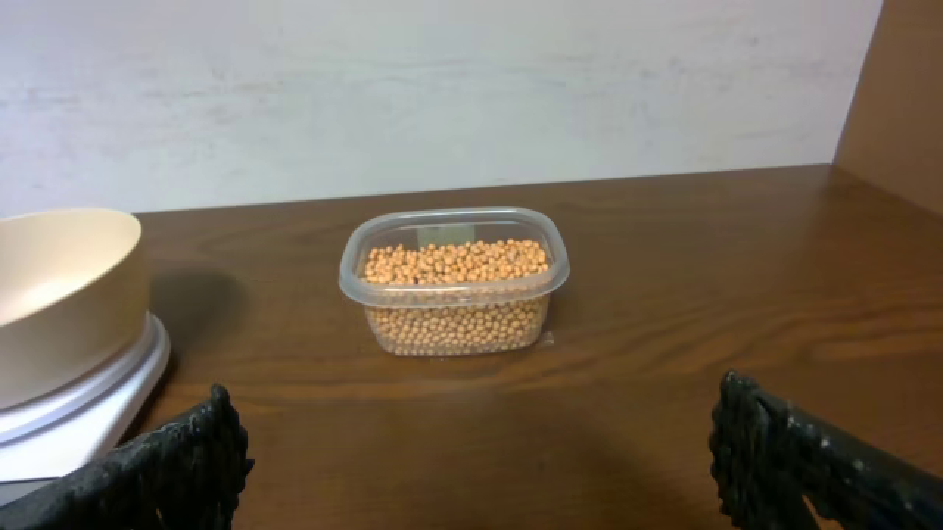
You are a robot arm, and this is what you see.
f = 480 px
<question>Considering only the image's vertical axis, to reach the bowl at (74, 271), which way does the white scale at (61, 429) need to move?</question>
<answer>up</answer>
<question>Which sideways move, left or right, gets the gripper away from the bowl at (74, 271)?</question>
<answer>right</answer>
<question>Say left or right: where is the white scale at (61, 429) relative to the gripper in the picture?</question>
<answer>left</answer>
